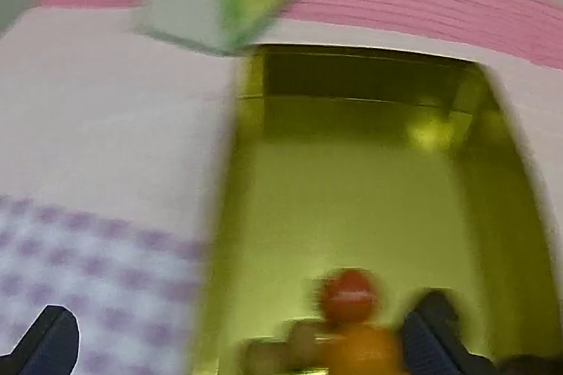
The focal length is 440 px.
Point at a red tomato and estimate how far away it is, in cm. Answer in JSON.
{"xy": [348, 295], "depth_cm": 20.6}
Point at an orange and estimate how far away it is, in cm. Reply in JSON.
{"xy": [364, 357], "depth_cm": 18.0}
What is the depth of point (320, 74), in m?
0.30
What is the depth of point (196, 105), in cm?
32.9
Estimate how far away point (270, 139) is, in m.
0.30
